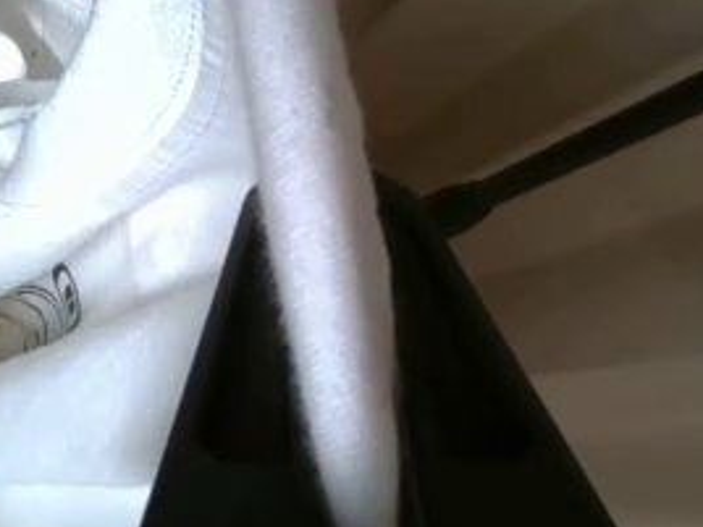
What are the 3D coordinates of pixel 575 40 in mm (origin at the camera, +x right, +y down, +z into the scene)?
(200, -201, 773)

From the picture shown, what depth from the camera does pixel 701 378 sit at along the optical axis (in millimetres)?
810

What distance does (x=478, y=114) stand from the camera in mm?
894

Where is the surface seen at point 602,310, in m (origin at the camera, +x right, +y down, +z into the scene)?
(0.247, 0.046, 0.871)

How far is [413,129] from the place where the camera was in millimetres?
976

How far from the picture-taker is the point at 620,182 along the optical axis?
0.804 metres

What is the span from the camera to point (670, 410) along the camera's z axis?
2.772ft

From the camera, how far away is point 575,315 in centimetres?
89.5

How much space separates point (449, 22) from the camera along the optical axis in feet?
2.879

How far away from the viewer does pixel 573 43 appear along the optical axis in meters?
0.775

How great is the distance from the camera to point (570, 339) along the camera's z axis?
35.81 inches
